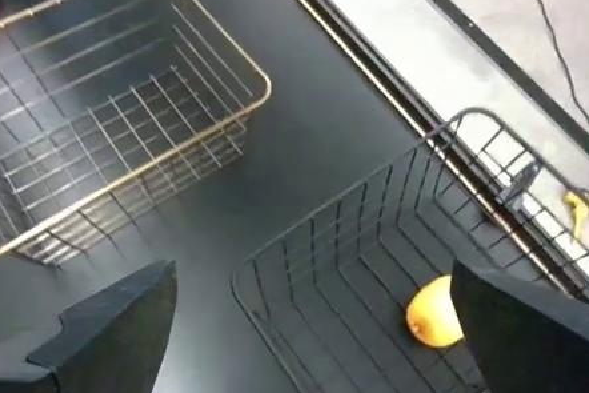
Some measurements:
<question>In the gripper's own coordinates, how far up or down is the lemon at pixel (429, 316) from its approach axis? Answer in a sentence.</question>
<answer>Move the gripper 16.8 cm down.</answer>
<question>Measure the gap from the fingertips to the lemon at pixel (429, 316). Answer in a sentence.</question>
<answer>The gap is 31.2 cm.</answer>
